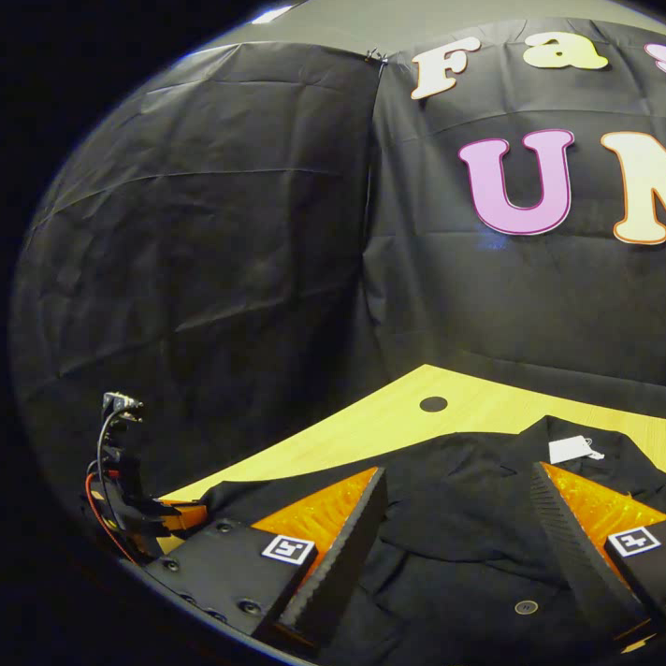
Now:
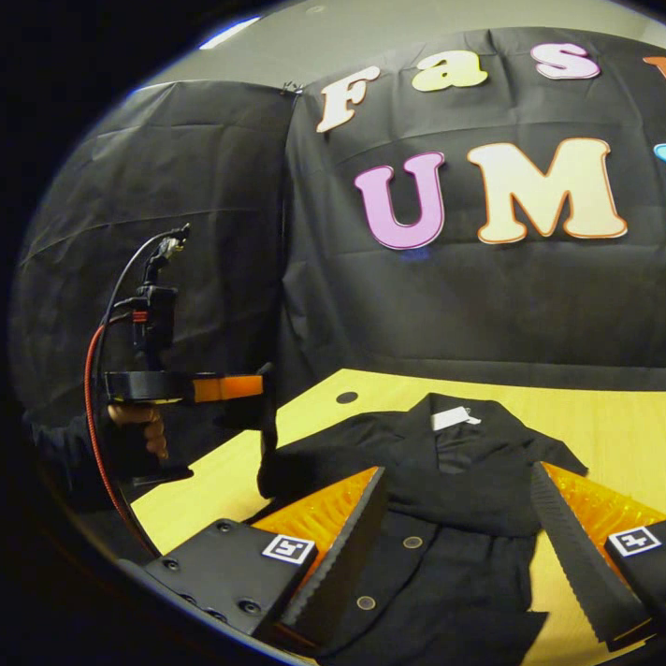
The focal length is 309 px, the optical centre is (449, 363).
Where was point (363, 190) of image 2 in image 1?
[469, 163]
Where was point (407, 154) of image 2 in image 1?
[527, 129]
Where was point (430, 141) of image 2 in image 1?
[553, 118]
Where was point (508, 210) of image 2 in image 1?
[649, 208]
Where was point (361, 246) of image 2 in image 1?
[460, 226]
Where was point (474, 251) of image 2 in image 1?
[601, 248]
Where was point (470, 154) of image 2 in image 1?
[605, 139]
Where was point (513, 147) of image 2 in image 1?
[652, 139]
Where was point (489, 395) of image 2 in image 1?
[607, 420]
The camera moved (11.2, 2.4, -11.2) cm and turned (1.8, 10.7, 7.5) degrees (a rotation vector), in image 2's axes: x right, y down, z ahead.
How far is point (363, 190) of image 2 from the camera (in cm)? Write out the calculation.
Same point in image 1: (469, 163)
Lens distortion: too large to triangulate
Depth ≈ 76.0 cm
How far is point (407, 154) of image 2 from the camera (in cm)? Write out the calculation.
Same point in image 1: (527, 129)
Lens distortion: too large to triangulate
Depth ≈ 67.2 cm
